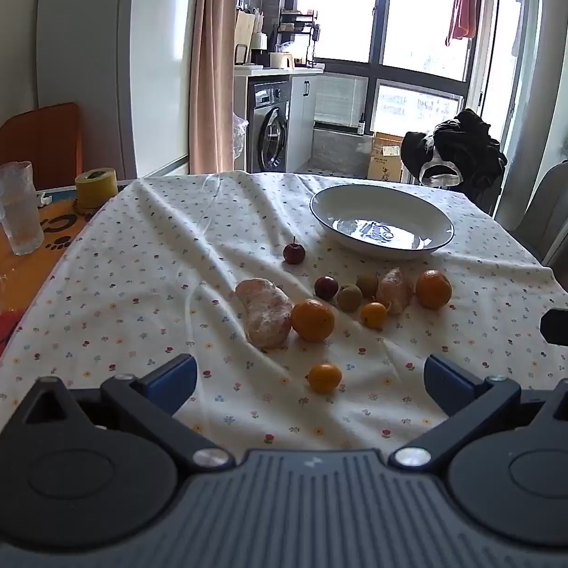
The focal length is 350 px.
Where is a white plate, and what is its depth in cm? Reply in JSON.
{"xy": [379, 221], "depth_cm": 52.0}
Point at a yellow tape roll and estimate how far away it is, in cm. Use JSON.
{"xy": [96, 186], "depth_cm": 49.6}
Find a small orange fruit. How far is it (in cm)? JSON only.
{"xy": [432, 286], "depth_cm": 35.0}
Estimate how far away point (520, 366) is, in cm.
29.8
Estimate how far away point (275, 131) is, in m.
2.003
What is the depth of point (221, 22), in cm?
105.0
